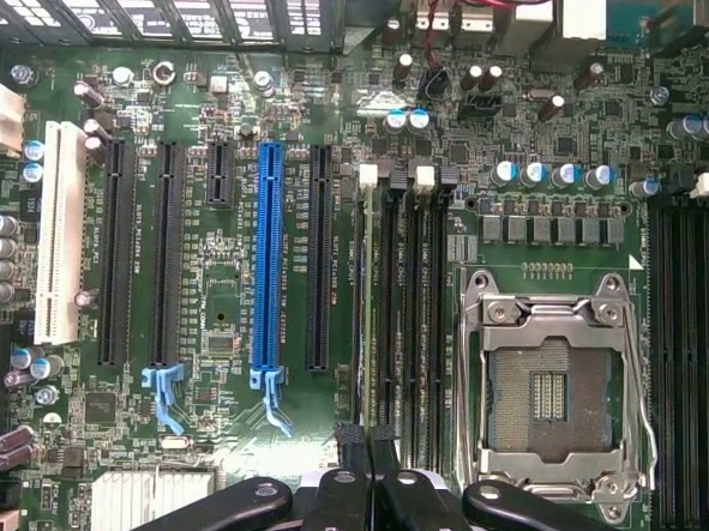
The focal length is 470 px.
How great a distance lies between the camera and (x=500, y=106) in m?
0.195

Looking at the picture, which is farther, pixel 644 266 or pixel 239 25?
pixel 644 266

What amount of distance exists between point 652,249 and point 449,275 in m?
0.089

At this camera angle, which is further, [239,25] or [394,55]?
[394,55]

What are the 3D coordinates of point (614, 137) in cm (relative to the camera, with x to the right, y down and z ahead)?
(11.4, -5.6, 20.7)

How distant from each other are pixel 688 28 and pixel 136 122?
228mm

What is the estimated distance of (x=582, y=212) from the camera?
8.02 inches

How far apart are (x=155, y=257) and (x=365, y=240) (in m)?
0.086

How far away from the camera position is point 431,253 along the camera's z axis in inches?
7.79

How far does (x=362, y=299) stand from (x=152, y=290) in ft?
0.283

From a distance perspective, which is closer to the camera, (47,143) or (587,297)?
(47,143)

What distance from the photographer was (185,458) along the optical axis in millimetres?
190

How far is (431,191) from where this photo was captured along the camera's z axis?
18.9 cm

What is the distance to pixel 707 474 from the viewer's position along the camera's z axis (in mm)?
199

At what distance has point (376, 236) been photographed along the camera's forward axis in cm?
19.8

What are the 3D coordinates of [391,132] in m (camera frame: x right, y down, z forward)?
(0.016, -0.056, 0.200)

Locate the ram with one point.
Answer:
(367, 319)

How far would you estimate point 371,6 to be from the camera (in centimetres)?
19.1
